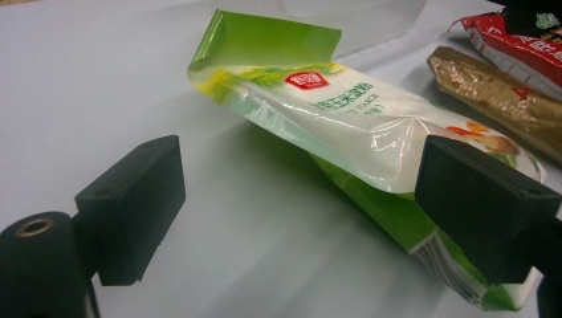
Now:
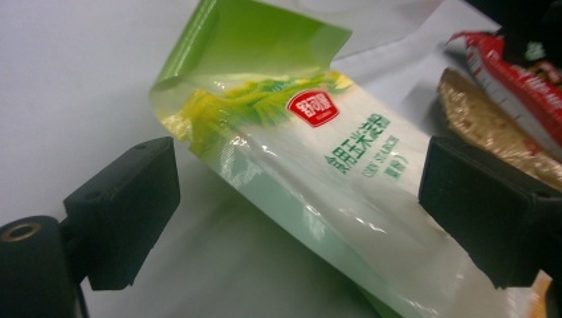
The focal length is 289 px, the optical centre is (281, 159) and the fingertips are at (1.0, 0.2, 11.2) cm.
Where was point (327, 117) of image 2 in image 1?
[316, 86]
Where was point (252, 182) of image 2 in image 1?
[258, 114]
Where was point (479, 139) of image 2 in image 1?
[469, 94]
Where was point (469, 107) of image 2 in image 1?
[458, 70]
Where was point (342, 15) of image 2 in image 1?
[328, 17]
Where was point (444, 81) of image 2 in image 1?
[434, 55]
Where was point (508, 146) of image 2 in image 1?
[498, 95]
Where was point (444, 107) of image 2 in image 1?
[435, 75]
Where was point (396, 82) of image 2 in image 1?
[397, 67]
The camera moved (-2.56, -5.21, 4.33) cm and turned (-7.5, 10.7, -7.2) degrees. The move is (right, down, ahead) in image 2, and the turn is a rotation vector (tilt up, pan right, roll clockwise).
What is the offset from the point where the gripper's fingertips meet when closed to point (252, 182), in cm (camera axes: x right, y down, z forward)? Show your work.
Same point in image 1: (258, 114)
Lens distortion: small
Corrected for the turn = (258, 114) rotated by (7.5, -10.7, 7.2) degrees = (209, 66)
Parallax in y = 66 - 182 = -116 px
Pixels from centre = 66 - 159 = -93 px
Depth = (focal length × move down - pixels from centre × move ahead) / parallax = (289 × (-5.21) - (-93) × 4.33) / (-116) = (-1505.69 - (-402.69)) / (-116) = -1103 / (-116) = 9.5 cm
Right of the camera = (x - centre x) × depth / focal length = (252 - 281) × 9.5 / 289 = -1.0 cm
Down from the camera = (y - centre y) × depth / focal length = (182 - 159) × 9.5 / 289 = 0.8 cm
From the fingertips = (right, down, depth) - fingertips = (-1.0, 0.8, 9.5) - (1.0, 0.2, 11.2) = (-2.0, 0.6, -1.7) cm
Between the fingers? yes
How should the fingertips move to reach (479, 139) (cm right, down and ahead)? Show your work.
Same point in image 1: (469, 94)
Lens distortion: small
Corrected for the turn = (469, 94) rotated by (7.5, -10.7, 7.2) degrees = (413, 81)
Parallax in x = 413 - 479 = -66 px
Pixels from centre = 413 - 281 = 132 px
Depth = (focal length × move right - pixels from centre × move ahead) / parallax = (289 × (-2.56) - 132 × 4.33) / (-66) = (-739.84 - 571.56) / (-66) = -1311.4 / (-66) = 19.9 cm
Right of the camera = (x - centre x) × depth / focal length = (479 - 281) × 19.9 / 289 = 13.6 cm
Down from the camera = (y - centre y) × depth / focal length = (139 - 159) × 19.9 / 289 = -1.4 cm
From the fingertips = (right, down, depth) - fingertips = (13.6, -1.4, 19.9) - (1.0, 0.2, 11.2) = (12.6, -1.6, 8.7) cm
Between the fingers? no
